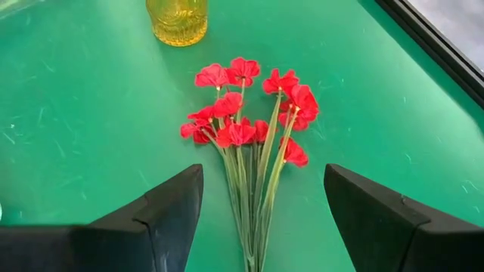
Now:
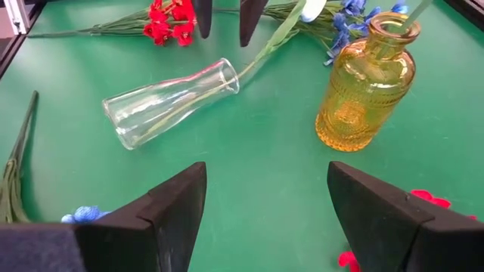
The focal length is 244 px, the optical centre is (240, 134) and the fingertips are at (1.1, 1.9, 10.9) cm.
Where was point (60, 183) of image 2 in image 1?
out of view
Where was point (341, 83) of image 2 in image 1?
out of view
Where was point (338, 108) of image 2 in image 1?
[165, 5]
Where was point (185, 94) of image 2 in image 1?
out of view
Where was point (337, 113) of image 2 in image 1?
[168, 12]
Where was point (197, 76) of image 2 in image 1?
out of view
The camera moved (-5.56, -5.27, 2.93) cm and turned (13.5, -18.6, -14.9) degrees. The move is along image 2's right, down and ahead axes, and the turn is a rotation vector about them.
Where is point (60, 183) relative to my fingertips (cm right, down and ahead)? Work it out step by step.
Same point in image 1: out of view, so can't triangulate
Depth ≈ 25.2 cm
Right of the camera ≈ -18.9 cm
Down from the camera ≈ 5.2 cm
Offset = (right, down, depth) − fingertips = (-18.9, 5.2, 25.2) − (1.1, 1.9, 10.9) = (-20.0, 3.3, 14.3) cm
Between the fingers? no
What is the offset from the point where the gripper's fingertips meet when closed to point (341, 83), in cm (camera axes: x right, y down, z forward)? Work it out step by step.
Same point in image 1: out of view, so can't triangulate
Depth ≈ 20.6 cm
Right of the camera = (x − centre x) × depth / focal length = (341 − 240) × 20.6 / 244 = 8.5 cm
Down from the camera = (y − centre y) × depth / focal length = (83 − 134) × 20.6 / 244 = -4.3 cm
Offset = (right, down, depth) − fingertips = (8.5, -4.3, 20.6) − (1.1, 1.9, 10.9) = (7.4, -6.2, 9.7) cm
Between the fingers? no
